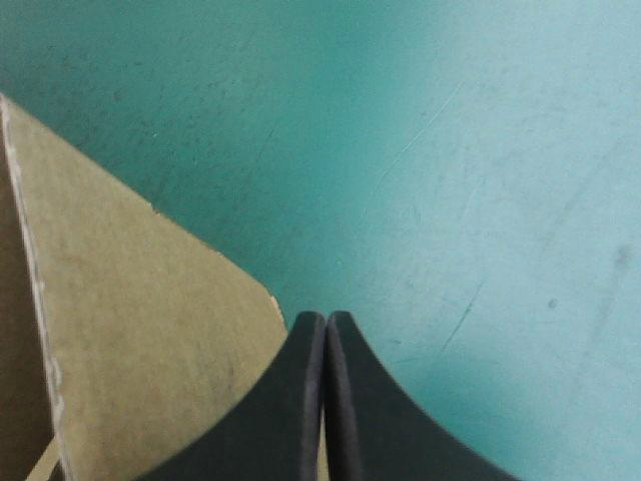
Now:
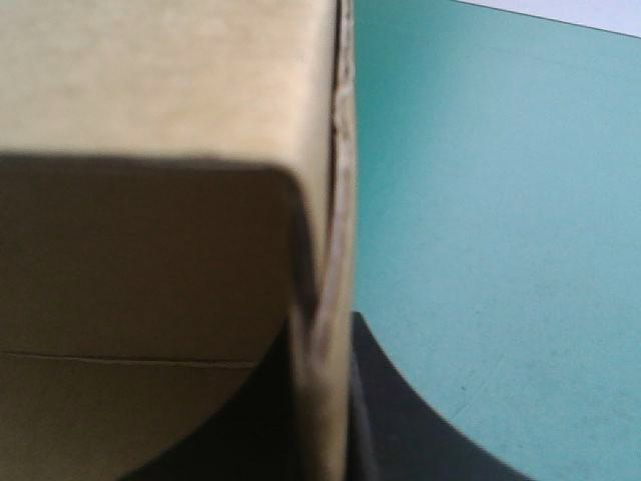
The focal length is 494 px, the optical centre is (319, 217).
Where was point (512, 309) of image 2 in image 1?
[476, 45]
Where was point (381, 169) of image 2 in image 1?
out of view
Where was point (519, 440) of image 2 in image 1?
[473, 149]
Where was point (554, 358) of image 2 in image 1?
[510, 79]
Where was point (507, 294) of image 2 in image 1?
[472, 32]
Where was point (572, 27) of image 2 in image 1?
out of view
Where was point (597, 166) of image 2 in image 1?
out of view
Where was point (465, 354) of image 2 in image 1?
[431, 92]
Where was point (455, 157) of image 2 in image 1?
out of view
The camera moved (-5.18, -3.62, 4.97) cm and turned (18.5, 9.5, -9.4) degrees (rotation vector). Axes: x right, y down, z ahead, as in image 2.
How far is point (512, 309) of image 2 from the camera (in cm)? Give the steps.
Same point in image 1: (476, 45)
Lens distortion: small
Without the rotation = (476, 45) rotated by (-18.5, -9.5, 9.4) degrees = (395, 233)
Shift in x = 395 - 512 = -117 px
Pixels from centre = 395 - 319 = 76 px
Depth = (focal length * move right - pixels from centre * move ahead) / shift = (494 * (-5.18) - 76 * 4.97) / (-117) = (-2558.92 - 377.72) / (-117) = -2936.64 / (-117) = 25.1 cm
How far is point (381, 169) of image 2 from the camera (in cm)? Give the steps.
Same point in image 1: out of view, so can't triangulate
Depth: about 30.9 cm
